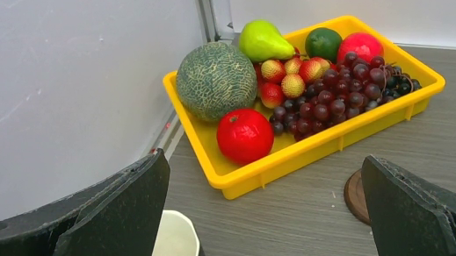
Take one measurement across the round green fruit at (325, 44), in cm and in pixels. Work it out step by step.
Real span ≈ 5.6 cm
Edge pixels: (306, 40), (338, 47)
Span in the image = √((338 − 306)² + (47 − 40)²) = 33 px
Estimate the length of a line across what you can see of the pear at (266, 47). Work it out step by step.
Real span ≈ 7.2 cm
Edge pixels: (245, 26), (278, 59)
Span in the image = √((278 − 245)² + (59 − 26)²) = 47 px
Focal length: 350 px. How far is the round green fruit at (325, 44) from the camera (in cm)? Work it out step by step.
Distance = focal length × real span / span in the image = 350 × 5.6 / 33 = 59.4 cm
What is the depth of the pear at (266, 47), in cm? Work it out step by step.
Distance = focal length × real span / span in the image = 350 × 7.2 / 47 = 53.6 cm
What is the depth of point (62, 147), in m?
0.402
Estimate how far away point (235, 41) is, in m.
0.739
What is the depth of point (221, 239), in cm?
41.2
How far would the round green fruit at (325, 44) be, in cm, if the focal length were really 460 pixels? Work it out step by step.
Distance = focal length × real span / span in the image = 460 × 5.6 / 33 = 78.1 cm
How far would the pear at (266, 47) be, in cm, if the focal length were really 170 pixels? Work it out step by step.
Distance = focal length × real span / span in the image = 170 × 7.2 / 47 = 26.0 cm
